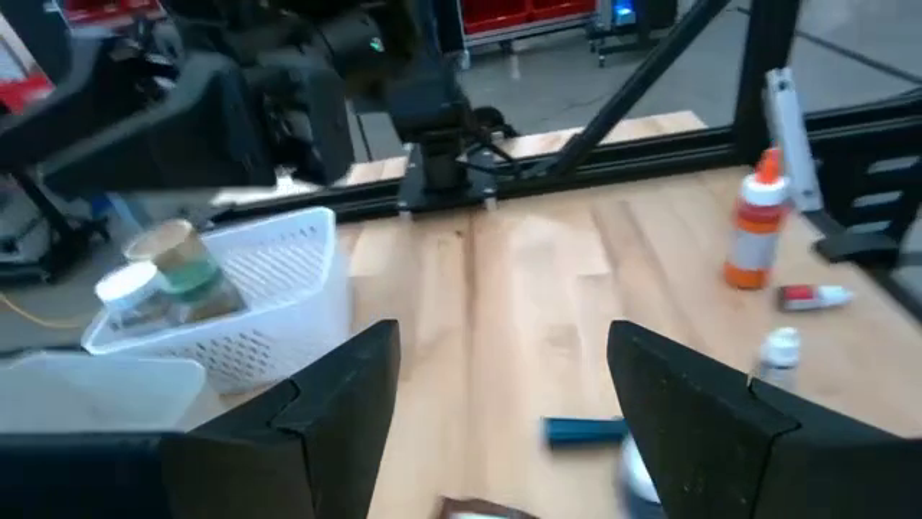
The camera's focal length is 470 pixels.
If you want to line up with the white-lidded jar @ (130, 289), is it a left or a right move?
My answer: left.

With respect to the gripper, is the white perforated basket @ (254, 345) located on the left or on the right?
The answer is left.

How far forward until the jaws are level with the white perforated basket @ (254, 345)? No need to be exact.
0.22 m ahead.

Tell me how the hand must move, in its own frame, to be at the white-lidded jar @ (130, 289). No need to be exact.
Using the gripper's own axes, the move from the fingertips to the white-lidded jar @ (130, 289) is 0.27 m to the left, 0.09 m down and 0.24 m forward.

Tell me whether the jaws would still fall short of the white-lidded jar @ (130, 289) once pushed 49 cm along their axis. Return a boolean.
False

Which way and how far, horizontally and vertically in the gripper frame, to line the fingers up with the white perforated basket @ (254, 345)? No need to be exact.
It's 0.18 m to the left and 0.13 m down in the gripper's frame.

